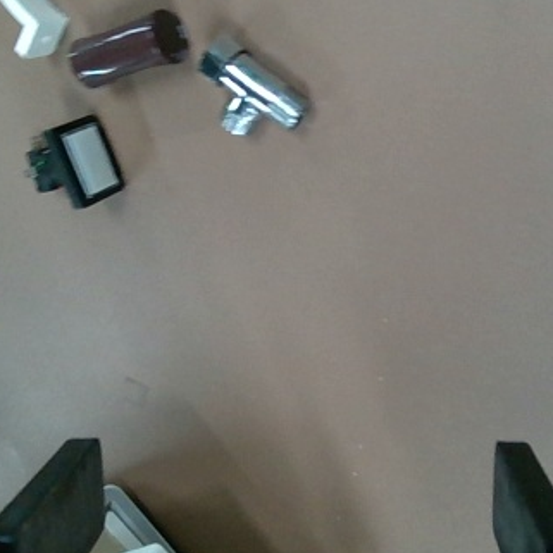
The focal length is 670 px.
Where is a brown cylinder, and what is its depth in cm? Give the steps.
Pixel: (123, 47)
Edges: (71, 68), (184, 31)
Size in pixels = sqrt((184 - 71)^2 + (68 - 31)^2) = 119 px
Actual size ≈ 6.6 cm
Depth = focal length * actual size / size in pixels = 670 * 6.6 / 119 = 37.2 cm
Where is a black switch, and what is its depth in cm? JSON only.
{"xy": [80, 164], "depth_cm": 39.6}
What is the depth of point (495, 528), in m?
0.15
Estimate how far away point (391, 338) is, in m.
0.39
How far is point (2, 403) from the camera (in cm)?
57.3
